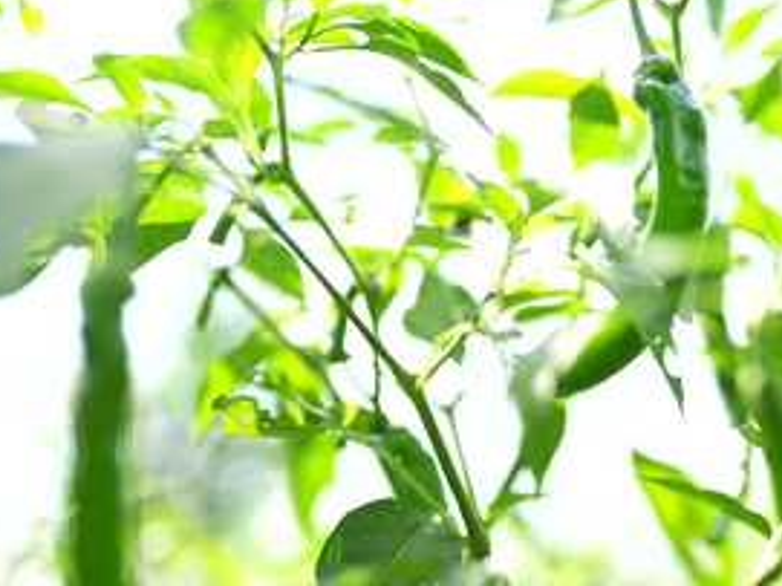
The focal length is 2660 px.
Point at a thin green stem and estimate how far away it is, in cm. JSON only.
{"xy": [399, 382], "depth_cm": 88.3}
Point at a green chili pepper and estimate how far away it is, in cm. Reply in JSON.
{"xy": [665, 215], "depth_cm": 77.8}
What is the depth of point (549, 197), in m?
0.945
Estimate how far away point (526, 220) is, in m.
0.955
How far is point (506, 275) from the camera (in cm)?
93.3
